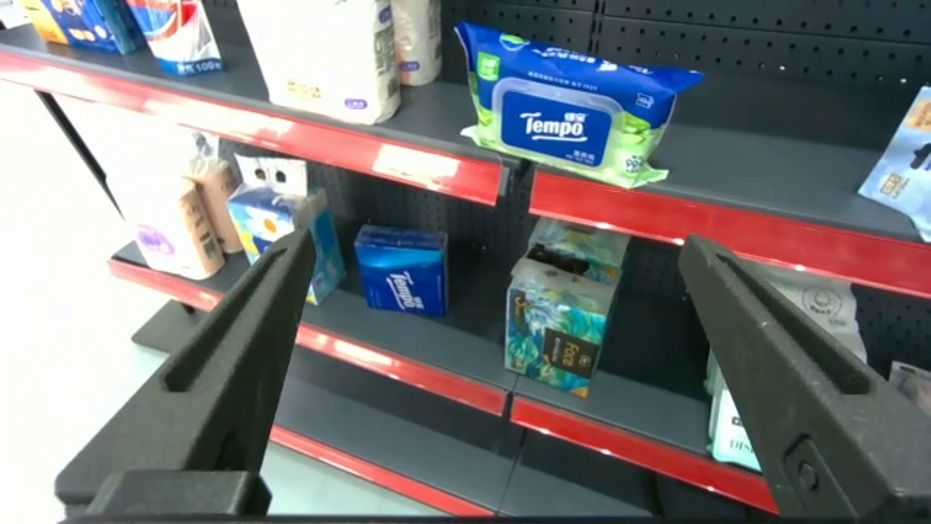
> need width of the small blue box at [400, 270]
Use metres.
0.152
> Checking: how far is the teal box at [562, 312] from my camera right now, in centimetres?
61.7
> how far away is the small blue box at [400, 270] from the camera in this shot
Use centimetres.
80.1
